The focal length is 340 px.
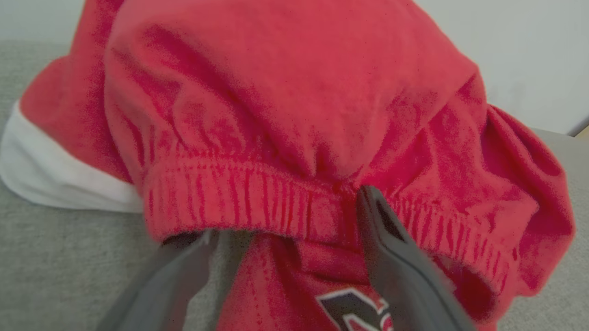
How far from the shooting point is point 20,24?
37.3 cm

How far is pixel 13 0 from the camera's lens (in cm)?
35.4

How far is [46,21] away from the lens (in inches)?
14.93

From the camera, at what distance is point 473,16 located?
1.743ft

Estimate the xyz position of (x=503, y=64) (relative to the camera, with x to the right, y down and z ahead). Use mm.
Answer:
(396, -192, 630)

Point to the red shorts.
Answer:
(269, 57)

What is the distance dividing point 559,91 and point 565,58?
0.350ft

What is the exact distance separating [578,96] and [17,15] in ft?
3.50

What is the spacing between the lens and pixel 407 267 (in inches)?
2.91

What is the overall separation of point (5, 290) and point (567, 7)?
0.79m

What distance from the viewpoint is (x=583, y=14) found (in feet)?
1.92

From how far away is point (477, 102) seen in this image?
13.4 cm

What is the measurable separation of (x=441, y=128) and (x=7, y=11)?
1.540 feet

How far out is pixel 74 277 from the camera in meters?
0.10

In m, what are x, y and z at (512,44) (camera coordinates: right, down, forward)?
(0.393, -0.219, 0.599)
